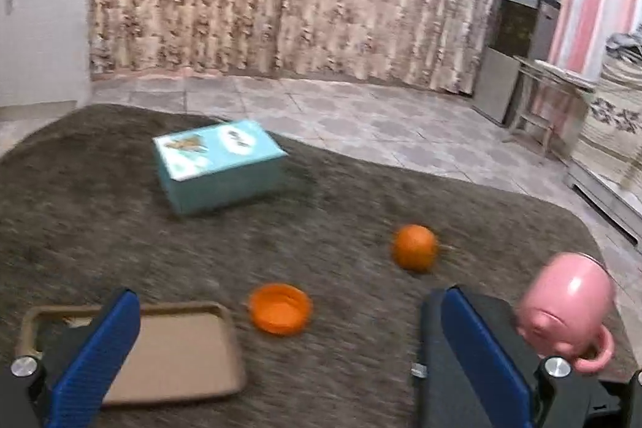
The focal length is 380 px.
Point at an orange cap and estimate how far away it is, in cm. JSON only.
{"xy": [281, 309], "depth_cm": 26.0}
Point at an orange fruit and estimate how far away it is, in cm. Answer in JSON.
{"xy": [413, 248], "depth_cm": 30.4}
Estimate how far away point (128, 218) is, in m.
0.321
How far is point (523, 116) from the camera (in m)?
2.160
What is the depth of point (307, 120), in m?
1.899
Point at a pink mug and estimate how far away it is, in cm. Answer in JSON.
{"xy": [567, 313], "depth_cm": 20.8}
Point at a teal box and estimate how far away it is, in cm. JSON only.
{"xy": [219, 165], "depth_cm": 32.9}
